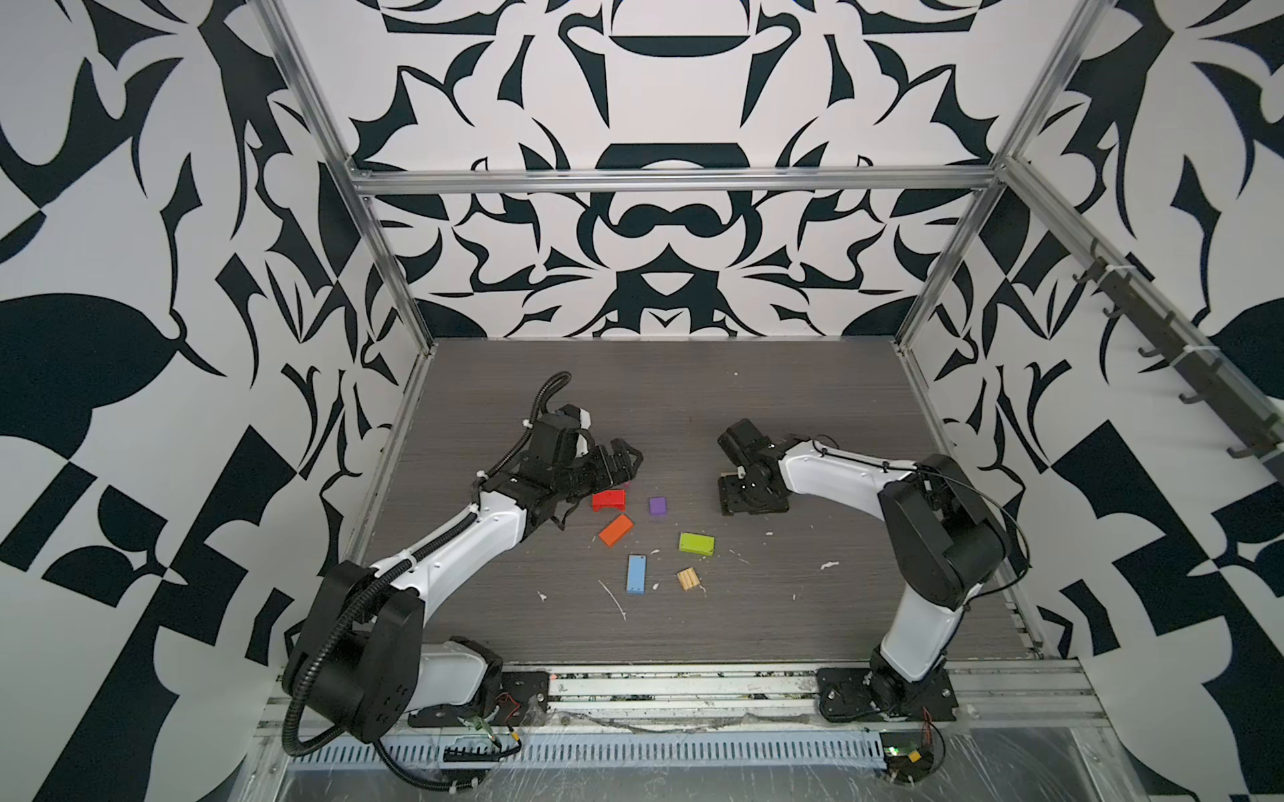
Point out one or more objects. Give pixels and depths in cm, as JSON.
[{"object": "red rectangular block", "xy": [614, 498], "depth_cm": 93.7}, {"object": "green circuit board", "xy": [909, 757], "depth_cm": 71.3}, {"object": "aluminium base rail", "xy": [624, 701], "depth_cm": 76.2}, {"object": "white slotted cable duct", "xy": [818, 746], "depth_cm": 71.9}, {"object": "lime green block", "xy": [690, 543], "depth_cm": 90.1}, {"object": "orange rectangular block", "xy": [620, 525], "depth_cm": 92.7}]
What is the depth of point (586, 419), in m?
0.830
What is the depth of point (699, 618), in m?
0.837
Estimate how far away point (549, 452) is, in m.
0.667
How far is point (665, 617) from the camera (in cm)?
83.4
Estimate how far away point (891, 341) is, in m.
1.261
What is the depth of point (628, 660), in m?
0.792
